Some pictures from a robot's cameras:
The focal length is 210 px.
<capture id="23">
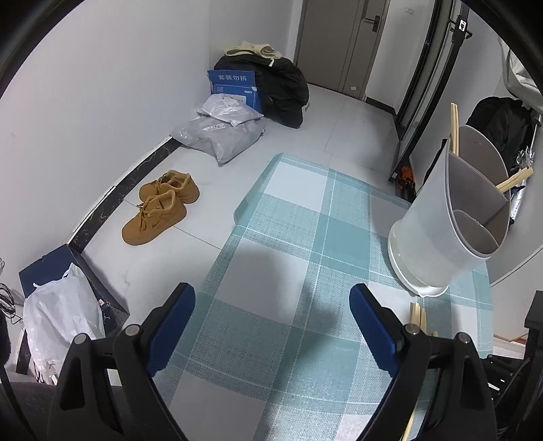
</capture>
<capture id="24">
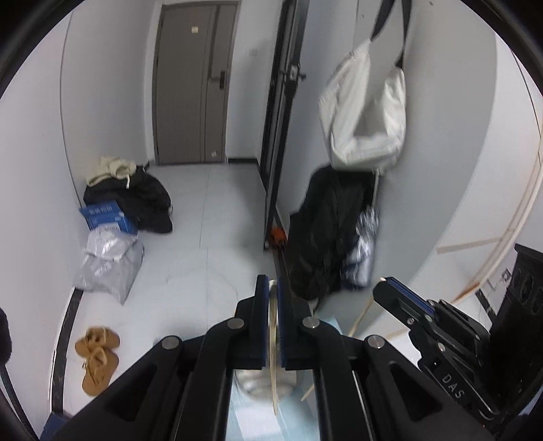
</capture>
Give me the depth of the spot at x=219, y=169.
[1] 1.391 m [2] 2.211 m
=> 2
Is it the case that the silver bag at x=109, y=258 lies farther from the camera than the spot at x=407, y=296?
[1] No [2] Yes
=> 2
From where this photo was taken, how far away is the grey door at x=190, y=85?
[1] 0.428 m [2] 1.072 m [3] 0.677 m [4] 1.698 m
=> 4
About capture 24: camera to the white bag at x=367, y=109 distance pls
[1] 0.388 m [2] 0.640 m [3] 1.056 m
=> 1
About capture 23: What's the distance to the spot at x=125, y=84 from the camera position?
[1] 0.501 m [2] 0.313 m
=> 1
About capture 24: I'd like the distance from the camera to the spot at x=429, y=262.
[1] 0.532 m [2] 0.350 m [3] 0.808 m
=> 2
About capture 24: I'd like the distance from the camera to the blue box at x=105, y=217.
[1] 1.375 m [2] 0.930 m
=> 2
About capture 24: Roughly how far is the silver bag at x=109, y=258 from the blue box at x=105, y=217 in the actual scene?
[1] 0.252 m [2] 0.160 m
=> 1
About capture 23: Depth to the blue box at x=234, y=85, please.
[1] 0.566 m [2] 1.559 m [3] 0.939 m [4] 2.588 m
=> 3
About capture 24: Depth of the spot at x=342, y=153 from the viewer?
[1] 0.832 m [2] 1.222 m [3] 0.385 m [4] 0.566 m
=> 3
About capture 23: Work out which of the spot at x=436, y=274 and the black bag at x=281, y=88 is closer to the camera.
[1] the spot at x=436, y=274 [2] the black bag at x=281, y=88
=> 1
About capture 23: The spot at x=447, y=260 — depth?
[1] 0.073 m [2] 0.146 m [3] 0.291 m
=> 2
